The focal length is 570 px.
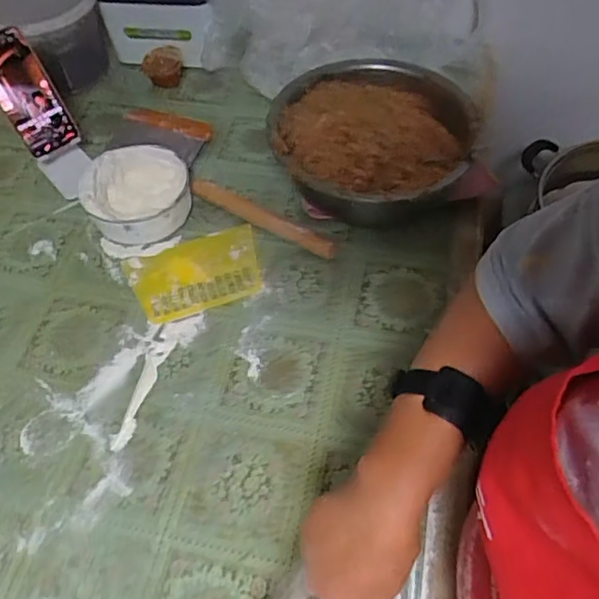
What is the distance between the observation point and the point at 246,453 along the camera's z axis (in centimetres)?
59.1

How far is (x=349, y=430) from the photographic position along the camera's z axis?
596mm

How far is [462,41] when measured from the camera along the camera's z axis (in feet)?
3.07

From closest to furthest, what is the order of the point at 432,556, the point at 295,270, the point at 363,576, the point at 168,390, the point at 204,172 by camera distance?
the point at 363,576 < the point at 432,556 < the point at 168,390 < the point at 295,270 < the point at 204,172

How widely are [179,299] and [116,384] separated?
4.91 inches

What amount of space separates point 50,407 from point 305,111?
479mm

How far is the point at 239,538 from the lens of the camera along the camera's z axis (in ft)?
1.78

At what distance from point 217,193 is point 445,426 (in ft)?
1.68

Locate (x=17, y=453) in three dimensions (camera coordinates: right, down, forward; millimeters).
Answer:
(-298, 162, 597)

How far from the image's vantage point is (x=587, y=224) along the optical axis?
341 mm

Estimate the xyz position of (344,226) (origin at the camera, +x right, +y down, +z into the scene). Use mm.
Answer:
(60, -96, 753)

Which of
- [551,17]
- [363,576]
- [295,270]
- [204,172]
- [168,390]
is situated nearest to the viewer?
[363,576]

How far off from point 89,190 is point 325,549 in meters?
0.52

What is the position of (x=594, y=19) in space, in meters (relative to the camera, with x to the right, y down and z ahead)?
(0.486, -0.461, 0.932)

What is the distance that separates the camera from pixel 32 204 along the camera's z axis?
0.81 meters

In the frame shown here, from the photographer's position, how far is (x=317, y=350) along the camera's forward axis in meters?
0.66

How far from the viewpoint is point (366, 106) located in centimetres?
76.3

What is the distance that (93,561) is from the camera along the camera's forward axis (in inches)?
21.08

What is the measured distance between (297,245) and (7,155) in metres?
0.48

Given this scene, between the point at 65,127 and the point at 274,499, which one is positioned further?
the point at 65,127

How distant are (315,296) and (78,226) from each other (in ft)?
1.13

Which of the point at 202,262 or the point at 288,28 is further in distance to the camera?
the point at 288,28

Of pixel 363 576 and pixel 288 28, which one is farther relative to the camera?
pixel 288 28
